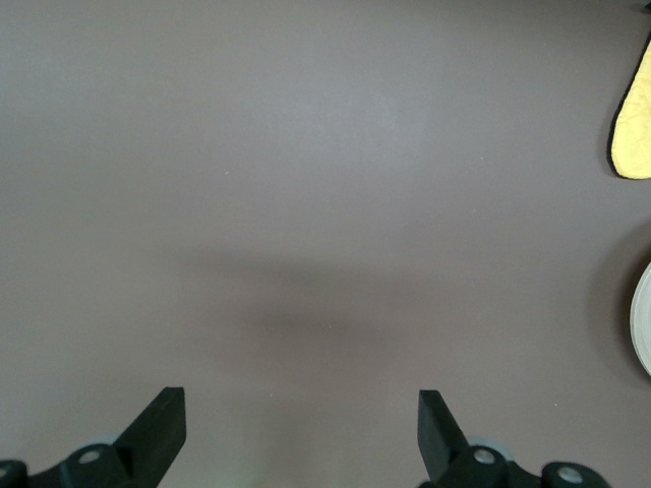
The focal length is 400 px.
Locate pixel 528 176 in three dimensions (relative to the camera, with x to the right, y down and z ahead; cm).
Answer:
(29.1, -10.5, 57.1)

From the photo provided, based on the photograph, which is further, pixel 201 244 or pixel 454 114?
pixel 201 244

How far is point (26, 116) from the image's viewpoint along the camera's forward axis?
575 millimetres

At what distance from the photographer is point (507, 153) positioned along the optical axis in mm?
566

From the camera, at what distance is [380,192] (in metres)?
0.58

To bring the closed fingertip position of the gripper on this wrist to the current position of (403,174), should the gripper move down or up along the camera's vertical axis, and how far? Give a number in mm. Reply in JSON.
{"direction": "up", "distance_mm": 170}

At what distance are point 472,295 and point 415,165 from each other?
217mm

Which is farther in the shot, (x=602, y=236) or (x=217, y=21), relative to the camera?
(x=602, y=236)

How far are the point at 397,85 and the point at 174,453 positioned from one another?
1.754 ft

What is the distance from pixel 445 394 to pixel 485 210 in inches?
11.81

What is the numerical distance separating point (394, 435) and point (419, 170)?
1.413 feet

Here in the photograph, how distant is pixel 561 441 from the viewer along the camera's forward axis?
0.64m

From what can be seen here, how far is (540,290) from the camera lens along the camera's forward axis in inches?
23.61

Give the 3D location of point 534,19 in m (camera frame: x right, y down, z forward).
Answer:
(0.282, -0.313, 0.534)

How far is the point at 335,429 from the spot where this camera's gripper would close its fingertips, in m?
0.54

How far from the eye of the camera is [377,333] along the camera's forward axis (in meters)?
0.62

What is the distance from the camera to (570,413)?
2.077 feet

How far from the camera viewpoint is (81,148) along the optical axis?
58.0cm

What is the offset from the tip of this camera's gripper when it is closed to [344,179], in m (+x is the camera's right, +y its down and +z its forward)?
(0.033, -0.163, 0.413)

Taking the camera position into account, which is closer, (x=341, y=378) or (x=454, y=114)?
(x=454, y=114)

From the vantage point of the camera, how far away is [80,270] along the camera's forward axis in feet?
2.01

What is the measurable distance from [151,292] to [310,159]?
0.32 metres

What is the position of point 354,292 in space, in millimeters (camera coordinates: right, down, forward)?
(39, 67, 606)

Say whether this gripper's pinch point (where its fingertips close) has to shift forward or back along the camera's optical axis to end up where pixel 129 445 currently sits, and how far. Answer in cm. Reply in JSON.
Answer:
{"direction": "back", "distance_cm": 5.1}

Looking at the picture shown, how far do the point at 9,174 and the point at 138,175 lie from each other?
0.20 meters
